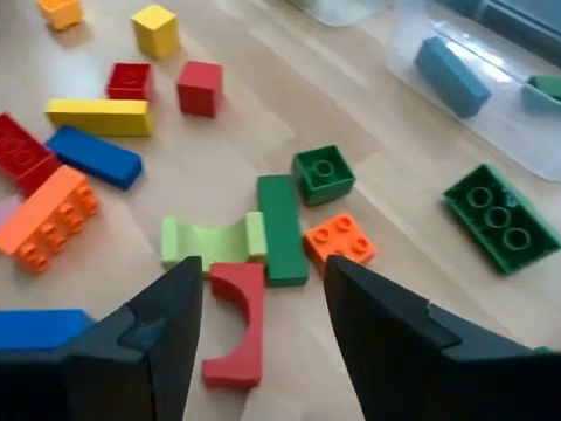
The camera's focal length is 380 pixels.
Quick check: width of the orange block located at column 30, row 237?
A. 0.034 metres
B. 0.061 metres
A
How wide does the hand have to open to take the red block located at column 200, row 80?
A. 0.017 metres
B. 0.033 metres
B
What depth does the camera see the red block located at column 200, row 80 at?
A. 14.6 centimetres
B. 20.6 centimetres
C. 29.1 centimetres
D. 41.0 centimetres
C
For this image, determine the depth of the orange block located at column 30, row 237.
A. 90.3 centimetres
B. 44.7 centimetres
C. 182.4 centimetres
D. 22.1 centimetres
D
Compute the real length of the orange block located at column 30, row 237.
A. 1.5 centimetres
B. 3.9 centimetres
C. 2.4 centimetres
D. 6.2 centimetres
D
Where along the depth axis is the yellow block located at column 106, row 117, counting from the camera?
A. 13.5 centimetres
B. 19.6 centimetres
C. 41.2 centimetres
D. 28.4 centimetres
D
